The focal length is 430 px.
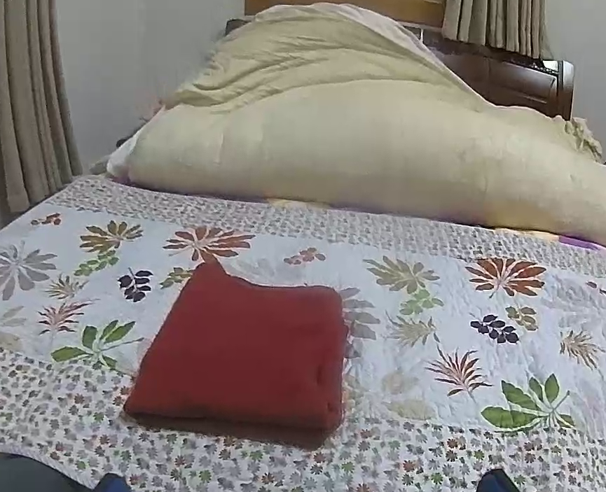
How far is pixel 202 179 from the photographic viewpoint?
107.9 centimetres

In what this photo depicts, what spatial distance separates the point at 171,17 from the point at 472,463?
2594mm

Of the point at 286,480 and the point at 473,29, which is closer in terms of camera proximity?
the point at 286,480

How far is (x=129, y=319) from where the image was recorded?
587 millimetres

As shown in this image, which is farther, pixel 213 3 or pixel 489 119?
pixel 213 3

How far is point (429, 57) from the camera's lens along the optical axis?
1.301m

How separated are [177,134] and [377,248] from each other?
0.604m

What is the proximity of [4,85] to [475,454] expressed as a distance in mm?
1654

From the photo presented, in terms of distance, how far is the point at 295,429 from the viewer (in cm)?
43.3

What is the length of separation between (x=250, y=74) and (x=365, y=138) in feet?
1.376

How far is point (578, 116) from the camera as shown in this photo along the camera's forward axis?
1990 mm

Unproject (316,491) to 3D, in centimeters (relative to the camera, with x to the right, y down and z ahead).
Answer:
(1.4, 24.5, 38.0)

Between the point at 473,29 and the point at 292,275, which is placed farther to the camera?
the point at 473,29

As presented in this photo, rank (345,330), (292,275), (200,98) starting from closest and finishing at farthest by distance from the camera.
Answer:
(345,330) < (292,275) < (200,98)

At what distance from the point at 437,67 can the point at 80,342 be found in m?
1.298

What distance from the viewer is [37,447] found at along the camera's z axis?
0.380 metres

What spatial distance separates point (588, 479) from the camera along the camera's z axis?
35.6cm

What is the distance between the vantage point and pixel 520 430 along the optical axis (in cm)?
43.0

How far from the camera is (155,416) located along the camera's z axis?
1.432 feet

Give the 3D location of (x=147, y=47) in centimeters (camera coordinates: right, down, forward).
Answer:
(-90.6, -124.9, 228.8)

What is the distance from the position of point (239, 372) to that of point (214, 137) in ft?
2.511

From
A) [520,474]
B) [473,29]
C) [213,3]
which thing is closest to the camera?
[520,474]

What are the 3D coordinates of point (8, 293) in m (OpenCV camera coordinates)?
(-0.523, 0.053, 0.631)
